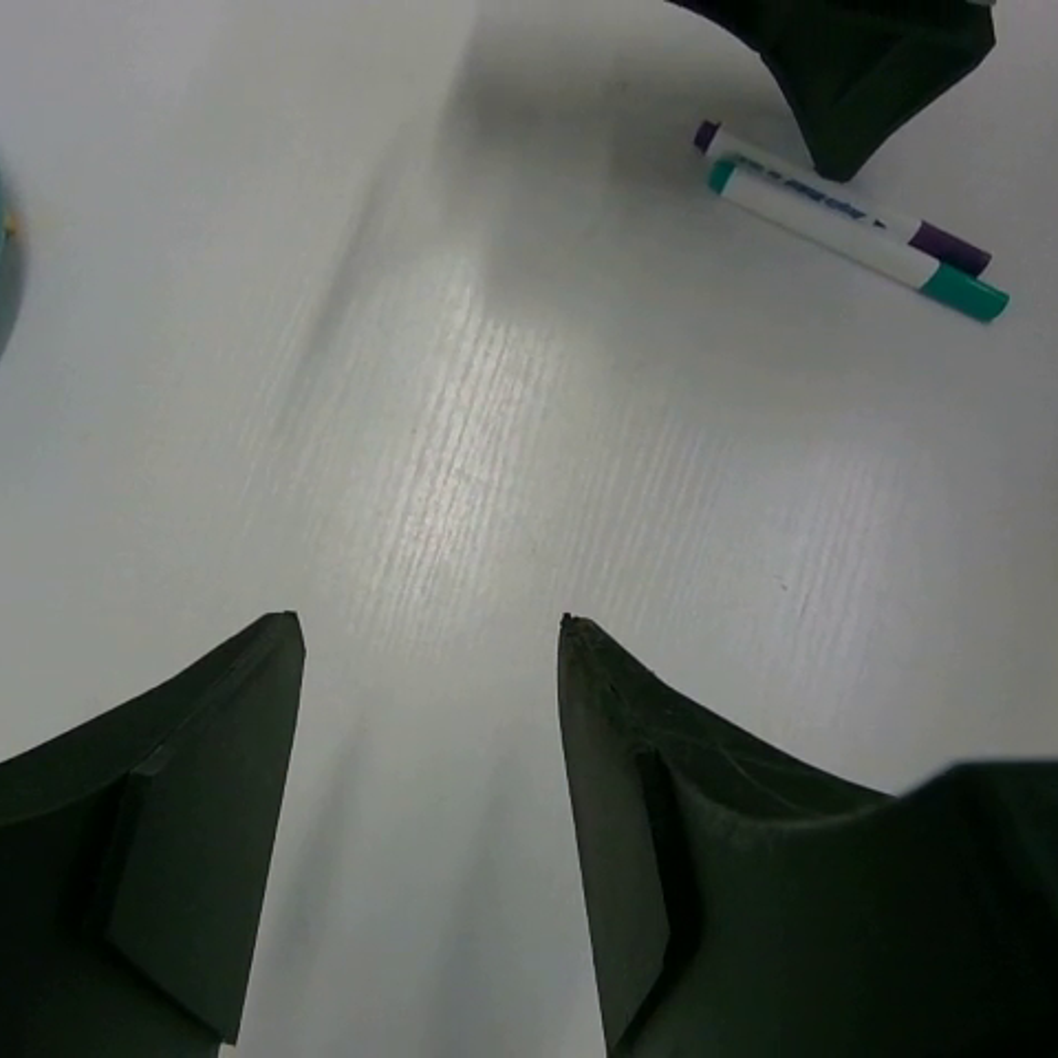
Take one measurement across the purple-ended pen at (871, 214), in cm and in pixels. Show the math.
Physical size ≈ 12.3 cm
Opposite edges: (696, 132), (984, 267)
Size in the image = √((984 − 696)² + (267 − 132)²) = 318 px
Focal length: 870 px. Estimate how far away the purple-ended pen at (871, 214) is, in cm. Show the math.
Depth = focal length × physical size ÷ size in the image = 870 × 12.3 ÷ 318 = 33.7 cm
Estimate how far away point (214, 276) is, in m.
0.326
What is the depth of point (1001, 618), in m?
0.314
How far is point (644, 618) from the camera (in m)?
0.310
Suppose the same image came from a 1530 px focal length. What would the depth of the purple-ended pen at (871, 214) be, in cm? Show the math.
Depth = focal length × physical size ÷ size in the image = 1530 × 12.3 ÷ 318 = 59.2 cm
